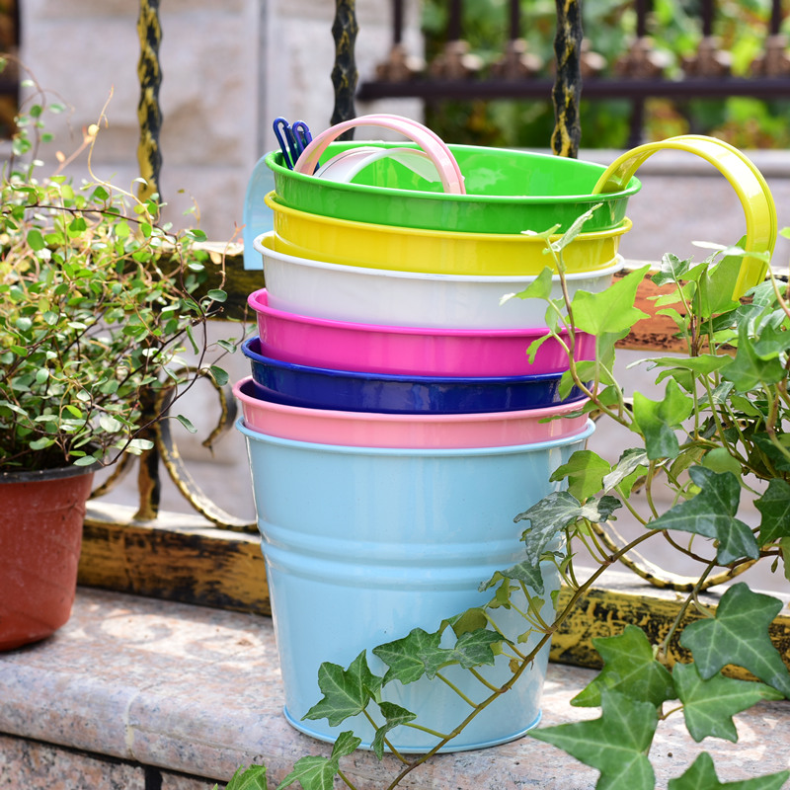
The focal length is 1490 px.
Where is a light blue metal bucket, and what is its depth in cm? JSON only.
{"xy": [397, 568], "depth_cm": 64.9}
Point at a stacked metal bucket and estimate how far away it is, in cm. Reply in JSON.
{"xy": [408, 402], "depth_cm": 63.7}
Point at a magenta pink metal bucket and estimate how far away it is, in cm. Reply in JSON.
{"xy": [411, 345], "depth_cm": 63.3}
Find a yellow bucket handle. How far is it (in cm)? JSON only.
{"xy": [737, 180], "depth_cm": 62.4}
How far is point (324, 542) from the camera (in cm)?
65.4
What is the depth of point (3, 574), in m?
0.76
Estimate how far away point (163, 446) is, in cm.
87.0
